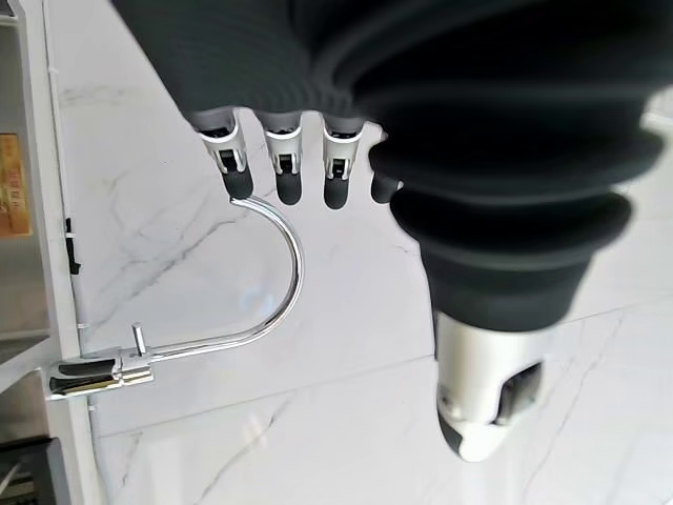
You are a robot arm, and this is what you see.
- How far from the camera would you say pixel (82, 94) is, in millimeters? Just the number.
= 455
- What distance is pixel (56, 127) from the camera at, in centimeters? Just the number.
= 44.1
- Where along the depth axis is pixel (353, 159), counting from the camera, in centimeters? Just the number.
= 14.7
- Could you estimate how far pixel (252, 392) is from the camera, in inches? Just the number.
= 22.2
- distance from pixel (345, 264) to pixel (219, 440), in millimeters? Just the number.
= 372
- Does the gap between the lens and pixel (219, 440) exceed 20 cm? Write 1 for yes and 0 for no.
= 1
